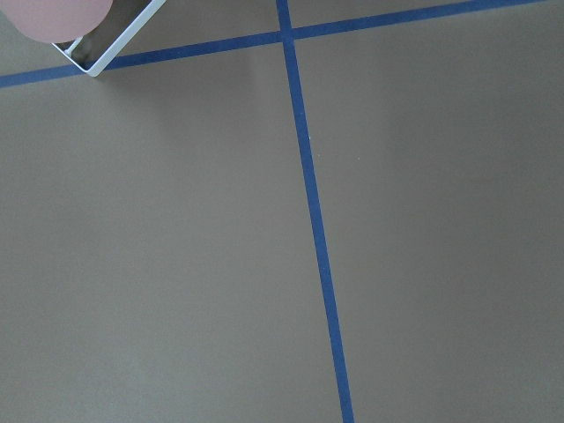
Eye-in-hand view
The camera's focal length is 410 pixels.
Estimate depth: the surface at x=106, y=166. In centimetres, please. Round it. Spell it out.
Thirty-six centimetres
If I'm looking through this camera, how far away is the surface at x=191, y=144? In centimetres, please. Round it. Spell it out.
Thirty-six centimetres
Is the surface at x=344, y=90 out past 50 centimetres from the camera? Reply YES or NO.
NO
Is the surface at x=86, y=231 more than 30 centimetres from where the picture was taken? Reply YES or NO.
YES
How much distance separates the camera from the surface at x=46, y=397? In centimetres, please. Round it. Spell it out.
Thirty-seven centimetres
